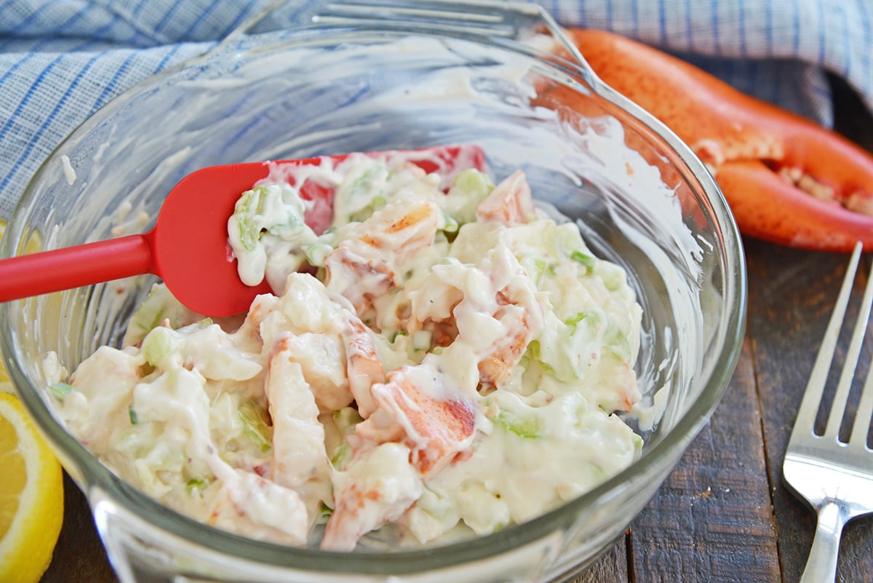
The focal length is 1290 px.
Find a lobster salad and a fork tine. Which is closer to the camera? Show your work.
Lobster salad: pixel (375, 365), depth ≈ 26.7 cm
Fork tine: pixel (826, 353), depth ≈ 31.7 cm
Depths: 26.7 < 31.7
Closer to the camera: lobster salad
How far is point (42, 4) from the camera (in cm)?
35.7
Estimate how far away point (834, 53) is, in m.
0.379
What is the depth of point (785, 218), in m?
0.350
